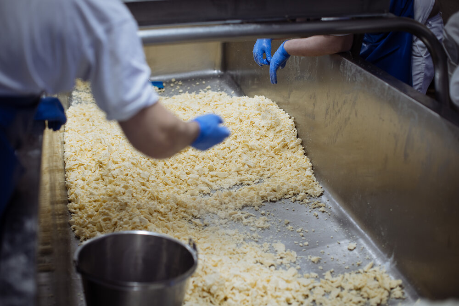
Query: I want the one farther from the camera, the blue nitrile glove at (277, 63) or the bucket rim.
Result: blue nitrile glove
